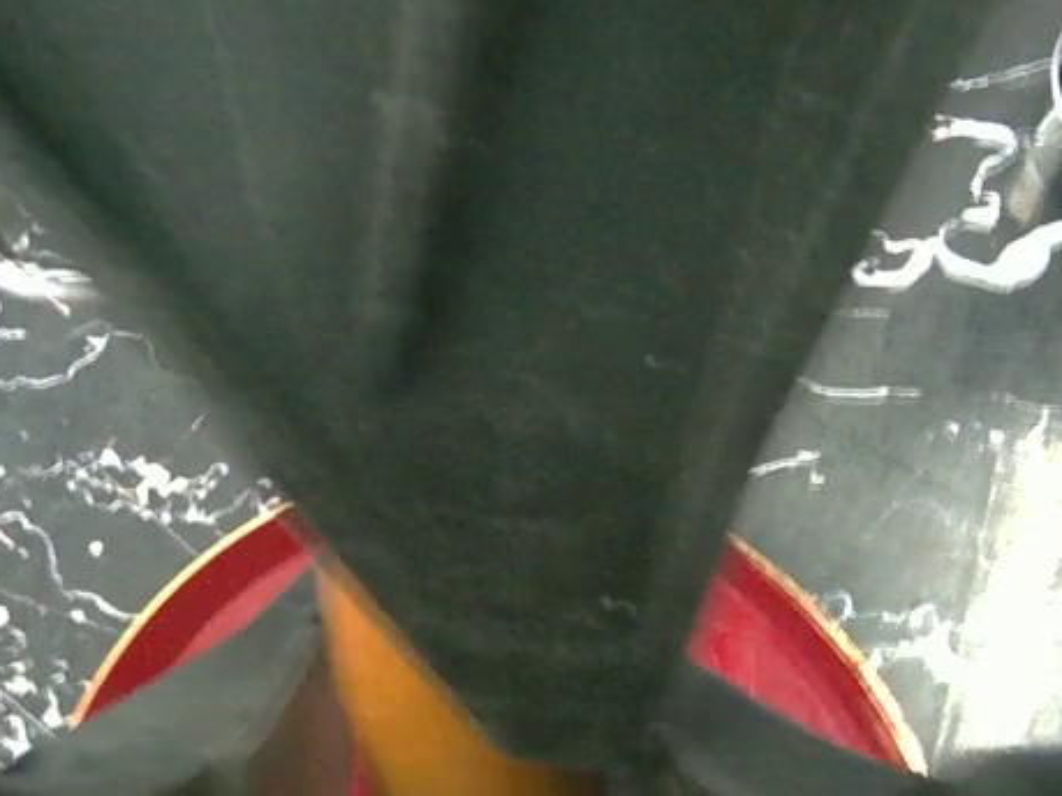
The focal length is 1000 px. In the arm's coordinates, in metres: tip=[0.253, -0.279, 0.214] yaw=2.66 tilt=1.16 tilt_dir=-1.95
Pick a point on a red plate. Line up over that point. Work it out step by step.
Red plate: pixel (771, 642)
Spot straight below the gripper: (595, 665)
Error right in the image ≈ 0.057 m
Error up in the image ≈ 0.005 m
Image right, in the arm's axes = (cos(yaw), sin(yaw)) = (cos(2.66), sin(2.66)) = (-0.886, 0.463)
Image up, in the arm's axes = (-sin(yaw), cos(yaw)) = (-0.463, -0.886)
Move = error right × image right + error up × image up = 0.057 × (-0.886, 0.463) + 0.005 × (-0.463, -0.886) = (-0.053, 0.022) m
Target = tip + move = (0.253, -0.279) + (-0.053, 0.022) = (0.200, -0.257) m
Length of the move = √((-0.053)² + 0.022²) = 0.057 m
Already lined up (within 0.02 m)? 0.057 ≥ 0.02, so no
